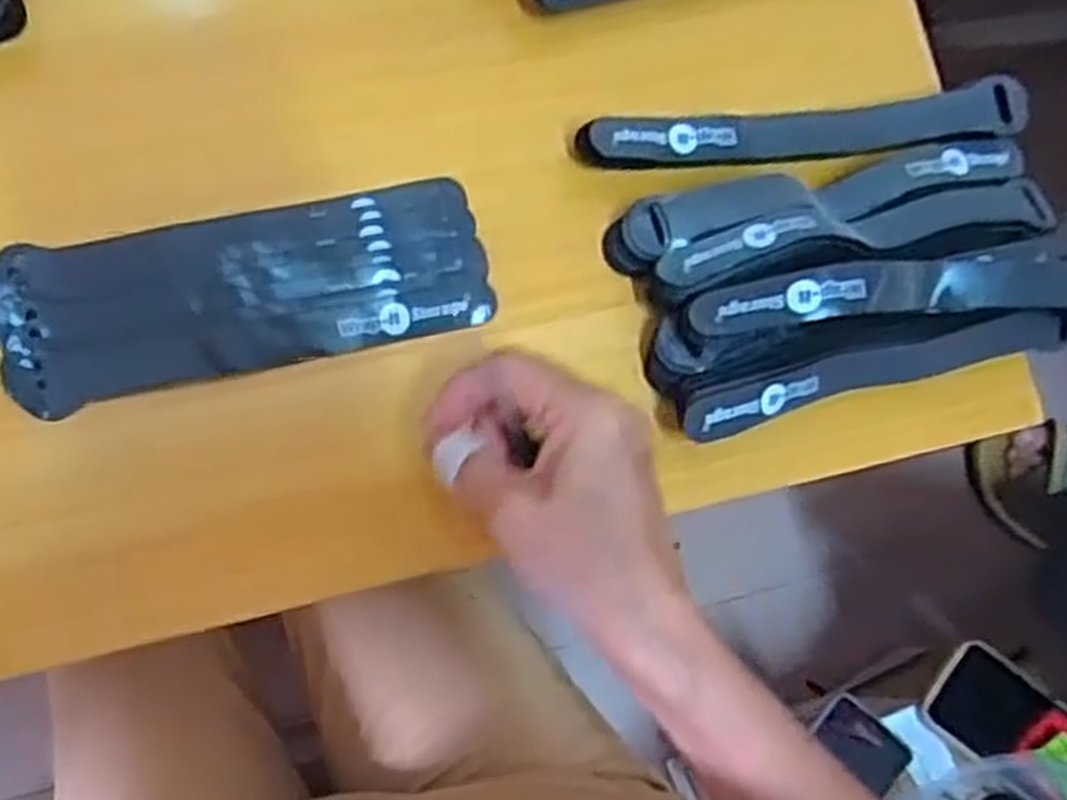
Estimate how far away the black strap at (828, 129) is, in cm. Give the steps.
Opposite edges: (575, 155), (1028, 104)
True span ≈ 20.2 cm
Span in the image = sqrt((1028 - 575)^2 + (155 - 104)^2) = 456 px
Focal length ≈ 980 px
Depth = focal length * true span / span in the image = 980 * 20.2 / 456 = 43.4 cm
